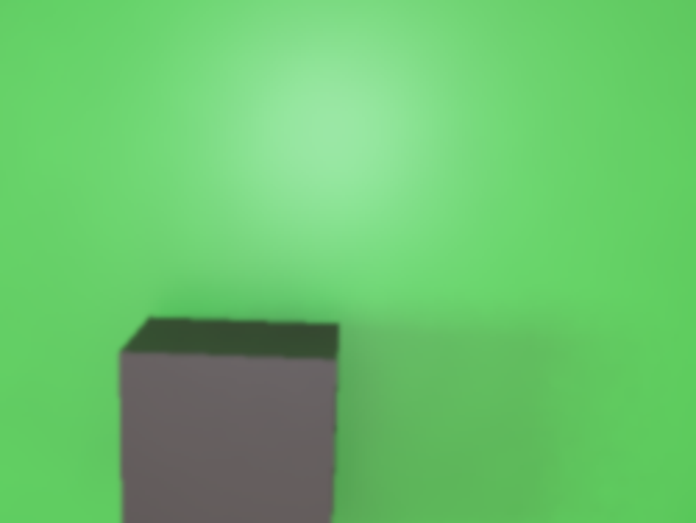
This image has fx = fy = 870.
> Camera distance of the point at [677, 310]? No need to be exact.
About 17 cm.
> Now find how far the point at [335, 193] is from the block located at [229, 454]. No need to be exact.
~5 cm
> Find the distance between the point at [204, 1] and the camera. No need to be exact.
It's roughly 15 cm from the lens.
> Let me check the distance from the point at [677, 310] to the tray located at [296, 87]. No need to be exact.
Somewhere around 8 cm.
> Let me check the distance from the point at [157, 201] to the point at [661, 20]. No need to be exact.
10 cm or so.
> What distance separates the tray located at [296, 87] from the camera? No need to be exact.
The tray located at [296, 87] sits about 16 cm away.
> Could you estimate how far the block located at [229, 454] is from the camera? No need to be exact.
It's roughly 15 cm from the lens.
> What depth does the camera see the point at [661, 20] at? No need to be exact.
15 cm from the camera.
